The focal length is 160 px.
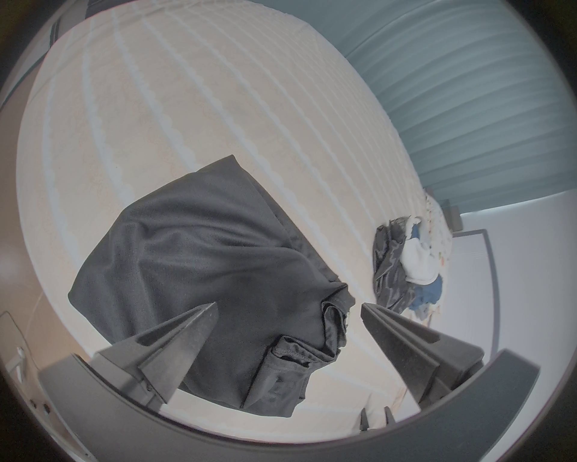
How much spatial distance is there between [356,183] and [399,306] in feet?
0.970

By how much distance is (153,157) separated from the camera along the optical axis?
0.404 feet

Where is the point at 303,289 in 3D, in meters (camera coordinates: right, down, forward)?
(0.019, 0.071, 0.182)

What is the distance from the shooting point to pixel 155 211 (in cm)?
11.0

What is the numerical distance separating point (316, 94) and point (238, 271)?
42.4 centimetres

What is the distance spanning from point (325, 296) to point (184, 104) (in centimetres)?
32.3

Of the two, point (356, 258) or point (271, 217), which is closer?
point (271, 217)

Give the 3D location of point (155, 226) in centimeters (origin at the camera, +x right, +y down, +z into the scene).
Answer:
(-11.3, -0.4, 10.8)

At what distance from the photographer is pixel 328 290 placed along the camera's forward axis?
199 mm

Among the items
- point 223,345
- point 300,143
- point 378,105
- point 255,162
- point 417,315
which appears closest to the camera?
point 223,345

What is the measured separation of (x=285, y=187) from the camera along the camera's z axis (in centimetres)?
21.1

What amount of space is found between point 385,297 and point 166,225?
15.50 inches

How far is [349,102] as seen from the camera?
411mm

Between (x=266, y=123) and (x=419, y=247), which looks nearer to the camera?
(x=266, y=123)

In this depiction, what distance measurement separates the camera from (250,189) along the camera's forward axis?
6.02 inches

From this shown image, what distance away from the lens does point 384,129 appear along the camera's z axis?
23.23 inches

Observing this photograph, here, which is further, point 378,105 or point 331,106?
point 378,105

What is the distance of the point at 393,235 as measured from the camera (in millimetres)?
315

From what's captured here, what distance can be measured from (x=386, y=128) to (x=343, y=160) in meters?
0.619

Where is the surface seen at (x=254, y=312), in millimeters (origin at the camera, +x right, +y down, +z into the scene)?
(-35, 84, 148)

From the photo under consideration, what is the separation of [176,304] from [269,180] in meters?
0.174

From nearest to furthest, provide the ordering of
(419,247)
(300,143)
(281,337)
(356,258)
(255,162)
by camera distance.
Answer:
1. (281,337)
2. (255,162)
3. (300,143)
4. (356,258)
5. (419,247)

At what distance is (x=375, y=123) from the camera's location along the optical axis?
0.519m
